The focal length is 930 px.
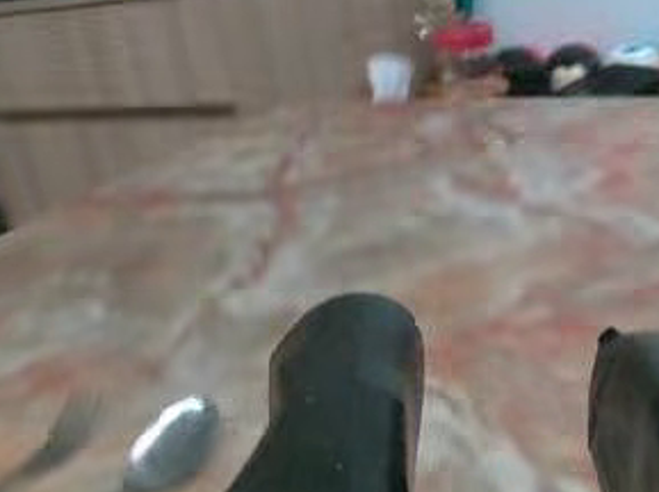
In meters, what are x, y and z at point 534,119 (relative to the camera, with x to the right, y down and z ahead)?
(0.209, -0.129, 0.922)

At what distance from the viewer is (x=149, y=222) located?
817 millimetres

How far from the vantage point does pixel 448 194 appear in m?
0.748

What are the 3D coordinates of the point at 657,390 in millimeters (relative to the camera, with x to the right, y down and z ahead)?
(29, 13, 78)

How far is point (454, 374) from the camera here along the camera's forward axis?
1.567ft

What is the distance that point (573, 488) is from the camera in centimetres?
37.4

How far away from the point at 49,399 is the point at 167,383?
0.068 metres

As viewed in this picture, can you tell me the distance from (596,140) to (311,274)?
33.8 centimetres

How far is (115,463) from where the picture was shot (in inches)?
17.90

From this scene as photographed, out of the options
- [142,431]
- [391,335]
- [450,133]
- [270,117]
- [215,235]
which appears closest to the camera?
[391,335]

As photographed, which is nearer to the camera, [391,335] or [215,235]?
[391,335]

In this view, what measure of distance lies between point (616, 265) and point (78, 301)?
0.371 metres

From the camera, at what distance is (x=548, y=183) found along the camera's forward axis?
0.739 meters

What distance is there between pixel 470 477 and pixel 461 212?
335 millimetres

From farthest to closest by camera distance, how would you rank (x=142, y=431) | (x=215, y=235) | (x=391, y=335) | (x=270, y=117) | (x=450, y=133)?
(x=270, y=117)
(x=450, y=133)
(x=215, y=235)
(x=142, y=431)
(x=391, y=335)

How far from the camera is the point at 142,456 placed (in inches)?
16.92

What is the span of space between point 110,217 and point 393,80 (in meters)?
0.681

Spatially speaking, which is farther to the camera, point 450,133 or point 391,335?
point 450,133

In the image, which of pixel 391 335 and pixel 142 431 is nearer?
pixel 391 335

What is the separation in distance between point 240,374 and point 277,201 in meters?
0.314

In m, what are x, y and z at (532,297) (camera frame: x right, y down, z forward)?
(0.122, 0.031, 0.547)

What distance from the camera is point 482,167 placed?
0.806 m

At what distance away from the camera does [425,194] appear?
2.487ft
